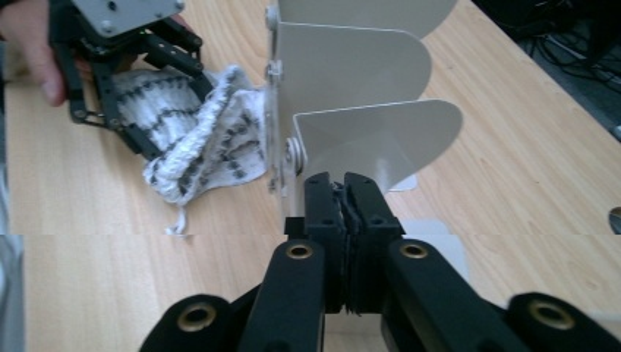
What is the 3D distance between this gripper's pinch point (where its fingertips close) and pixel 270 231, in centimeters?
16.5

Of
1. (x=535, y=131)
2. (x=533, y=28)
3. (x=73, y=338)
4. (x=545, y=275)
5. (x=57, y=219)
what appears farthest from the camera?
(x=533, y=28)

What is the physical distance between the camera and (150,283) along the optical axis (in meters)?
0.235

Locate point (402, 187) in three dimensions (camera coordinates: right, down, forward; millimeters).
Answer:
(87, 10, 302)

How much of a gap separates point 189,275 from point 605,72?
207.6 centimetres

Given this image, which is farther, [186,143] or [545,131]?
[545,131]

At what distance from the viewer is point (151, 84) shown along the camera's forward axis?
0.880ft

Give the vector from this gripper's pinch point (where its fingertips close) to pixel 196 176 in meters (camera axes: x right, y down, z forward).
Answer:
(-0.100, -0.006, 0.146)

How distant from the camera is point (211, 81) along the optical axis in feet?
0.996

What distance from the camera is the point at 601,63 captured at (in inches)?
61.32

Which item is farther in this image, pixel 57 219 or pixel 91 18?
pixel 57 219

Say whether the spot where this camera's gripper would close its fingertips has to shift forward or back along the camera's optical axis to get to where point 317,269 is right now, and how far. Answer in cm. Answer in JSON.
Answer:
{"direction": "back", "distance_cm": 4.8}

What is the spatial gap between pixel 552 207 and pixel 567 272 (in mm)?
64

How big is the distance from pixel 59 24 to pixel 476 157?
373mm

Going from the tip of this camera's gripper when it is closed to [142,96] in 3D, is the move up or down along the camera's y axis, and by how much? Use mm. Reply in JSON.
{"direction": "up", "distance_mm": 73}

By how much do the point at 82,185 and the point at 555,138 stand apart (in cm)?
48.3

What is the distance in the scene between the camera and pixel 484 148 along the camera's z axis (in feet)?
1.112

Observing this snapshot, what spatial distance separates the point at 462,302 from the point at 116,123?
0.245 meters

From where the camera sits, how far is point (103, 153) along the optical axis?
11.13 inches

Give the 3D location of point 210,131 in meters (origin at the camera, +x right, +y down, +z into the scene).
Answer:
(-0.077, -0.034, 0.246)

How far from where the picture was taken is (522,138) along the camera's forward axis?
1.158 feet

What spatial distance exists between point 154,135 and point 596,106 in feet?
6.051

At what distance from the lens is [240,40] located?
14.81 inches

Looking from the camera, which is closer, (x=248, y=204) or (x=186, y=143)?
(x=186, y=143)

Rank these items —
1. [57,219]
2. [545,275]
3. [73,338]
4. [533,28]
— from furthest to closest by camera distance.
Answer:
[533,28], [545,275], [57,219], [73,338]

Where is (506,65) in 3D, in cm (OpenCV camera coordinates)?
(25.8, -14.5, 41.5)

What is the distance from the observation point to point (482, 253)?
27.9 centimetres
